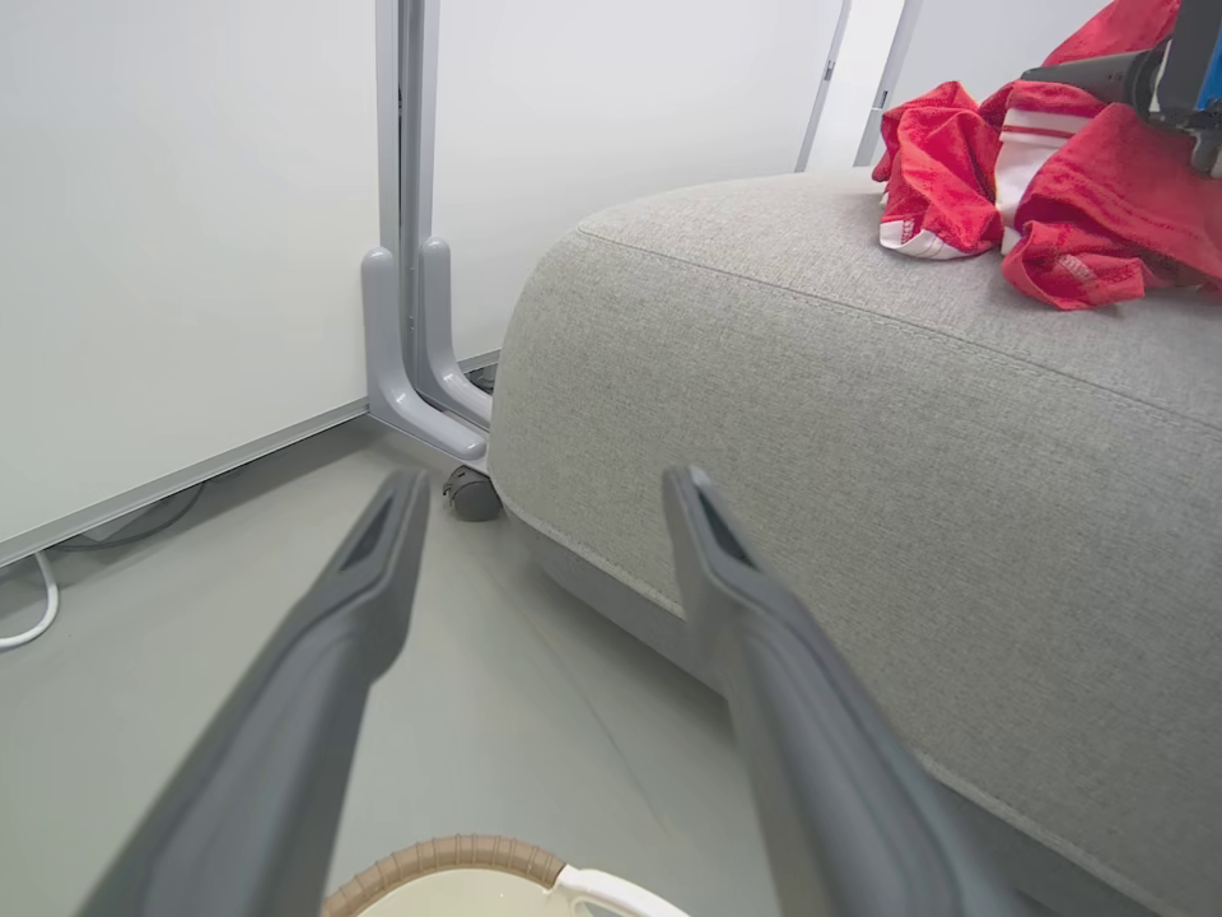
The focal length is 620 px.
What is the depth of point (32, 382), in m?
0.428
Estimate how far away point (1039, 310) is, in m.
0.288
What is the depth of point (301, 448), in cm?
72.9
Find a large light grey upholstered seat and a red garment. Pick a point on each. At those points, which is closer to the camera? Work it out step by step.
Large light grey upholstered seat: at (1054, 494), depth ≈ 26.1 cm
Red garment: at (1038, 173), depth ≈ 29.3 cm
Compare the depths: 26.1 < 29.3
Closer: large light grey upholstered seat
